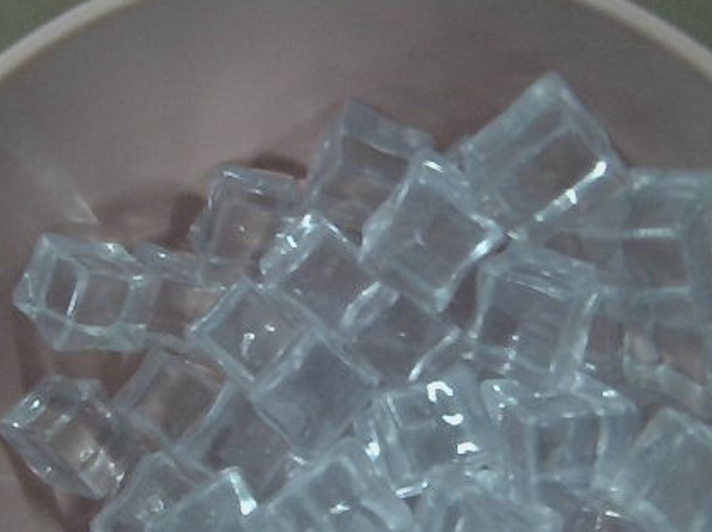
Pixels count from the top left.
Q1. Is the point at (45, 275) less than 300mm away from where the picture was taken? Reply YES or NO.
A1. YES

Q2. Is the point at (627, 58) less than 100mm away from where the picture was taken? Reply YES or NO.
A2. NO

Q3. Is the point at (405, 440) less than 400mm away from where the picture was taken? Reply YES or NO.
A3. YES

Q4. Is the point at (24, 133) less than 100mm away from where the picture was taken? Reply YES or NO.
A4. NO

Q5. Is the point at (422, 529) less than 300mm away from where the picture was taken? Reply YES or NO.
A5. YES

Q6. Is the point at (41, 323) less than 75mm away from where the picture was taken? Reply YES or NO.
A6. NO

